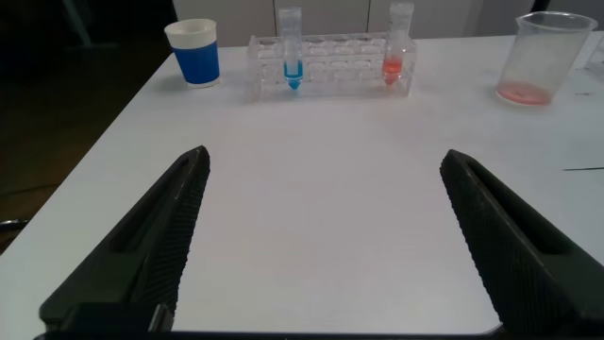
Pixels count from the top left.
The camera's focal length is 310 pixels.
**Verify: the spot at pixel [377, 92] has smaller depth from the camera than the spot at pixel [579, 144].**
no

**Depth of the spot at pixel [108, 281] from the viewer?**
about 2.6 inches

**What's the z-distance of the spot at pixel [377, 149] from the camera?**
about 14.4 inches

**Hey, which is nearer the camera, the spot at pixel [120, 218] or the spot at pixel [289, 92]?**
the spot at pixel [120, 218]

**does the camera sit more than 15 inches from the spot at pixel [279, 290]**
no

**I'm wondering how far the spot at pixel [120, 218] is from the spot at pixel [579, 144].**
about 20.4 inches

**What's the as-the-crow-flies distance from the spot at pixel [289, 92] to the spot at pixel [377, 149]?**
about 7.1 inches

